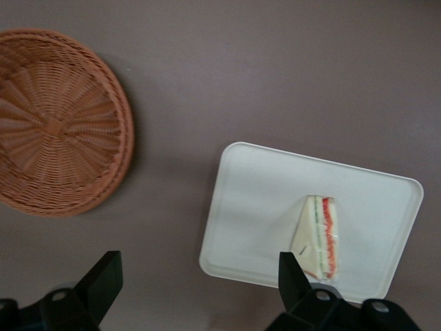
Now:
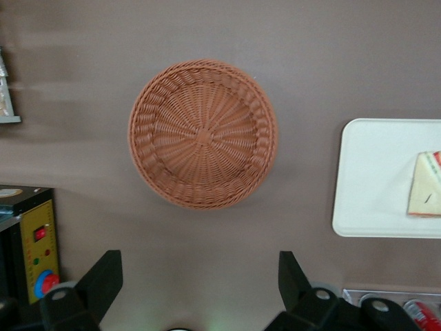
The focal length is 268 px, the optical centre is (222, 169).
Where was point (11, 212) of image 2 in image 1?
out of view
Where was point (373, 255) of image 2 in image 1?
[245, 302]
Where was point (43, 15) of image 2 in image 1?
out of view
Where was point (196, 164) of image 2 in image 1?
[45, 159]
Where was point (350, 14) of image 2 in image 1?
[247, 19]
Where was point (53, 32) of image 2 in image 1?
out of view
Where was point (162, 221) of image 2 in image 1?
[0, 220]
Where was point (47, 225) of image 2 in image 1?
out of view
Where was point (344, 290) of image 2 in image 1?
out of view
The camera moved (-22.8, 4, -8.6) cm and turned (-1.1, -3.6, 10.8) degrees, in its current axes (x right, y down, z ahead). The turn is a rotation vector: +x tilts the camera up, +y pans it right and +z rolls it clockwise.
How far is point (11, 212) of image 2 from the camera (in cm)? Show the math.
Match in image 1: out of view, so can't triangulate
Depth by eye: about 50.0 cm
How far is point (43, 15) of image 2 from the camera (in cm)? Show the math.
Match in image 1: out of view, so can't triangulate
Depth by eye: about 53.2 cm
